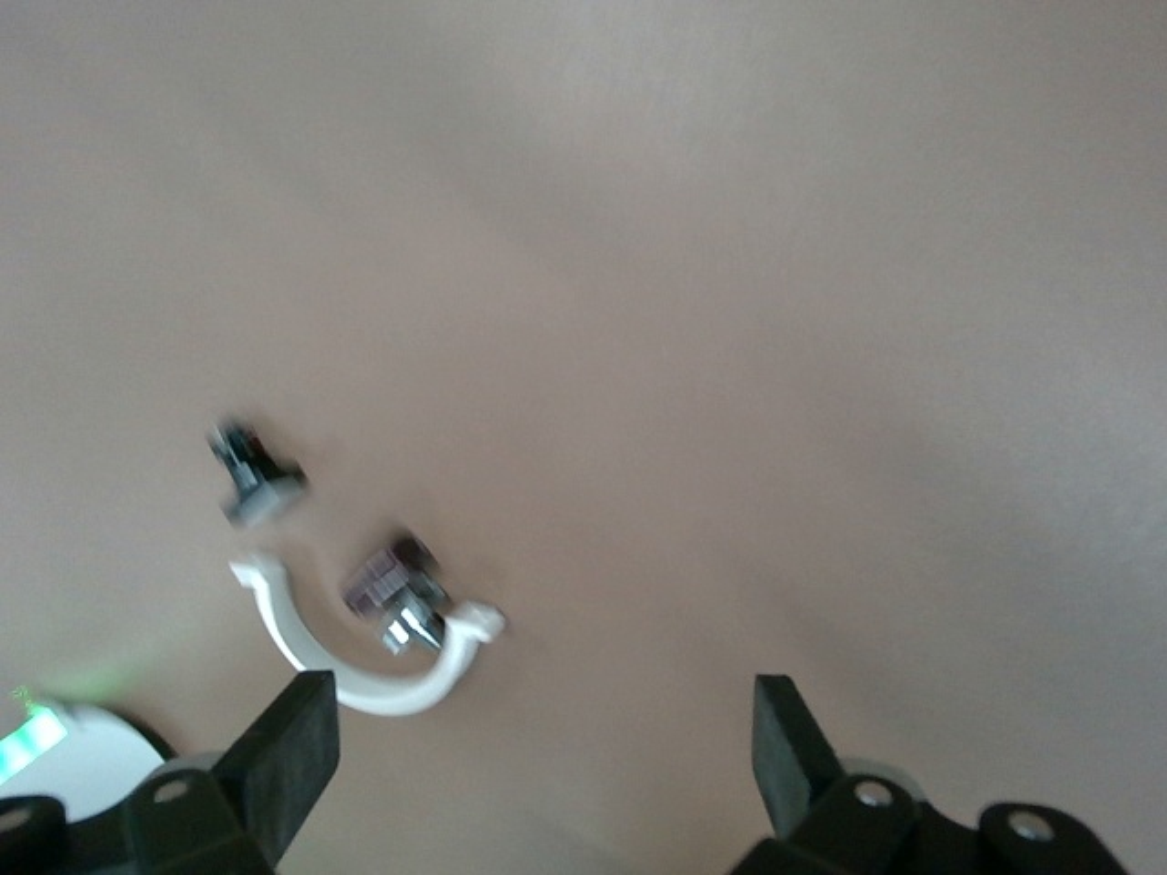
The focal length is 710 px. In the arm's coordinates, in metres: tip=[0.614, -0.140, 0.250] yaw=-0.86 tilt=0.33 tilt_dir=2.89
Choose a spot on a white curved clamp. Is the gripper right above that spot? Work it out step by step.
White curved clamp: pixel (471, 624)
Where the gripper would land: (690, 437)
Offset right in the image: about -0.137 m
Offset up in the image: about -0.128 m
Image right, in the arm's axes = (cos(yaw), sin(yaw)) = (cos(-0.86), sin(-0.86)) = (0.652, -0.758)
Image up, in the arm's axes = (-sin(yaw), cos(yaw)) = (0.758, 0.652)
Move = offset right * image right + offset up * image up = -0.137 * (0.652, -0.758) + (-0.128) * (0.758, 0.652) = (-0.186, 0.020) m
New position = tip + move = (0.614, -0.140) + (-0.186, 0.020) = (0.428, -0.120) m
Length of the move = sqrt((-0.186)^2 + 0.020^2) = 0.187 m
Lined up (within 0.02 m)? 0.187 >= 0.02, so no
